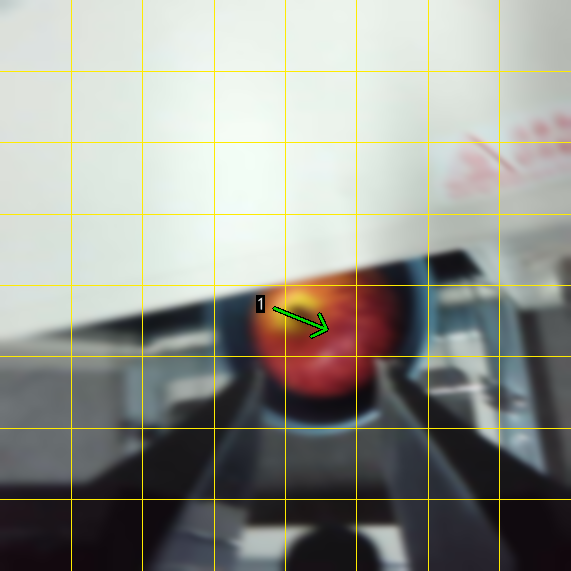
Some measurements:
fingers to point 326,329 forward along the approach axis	11.7 centimeters
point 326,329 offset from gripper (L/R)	right: 0.1 centimeters
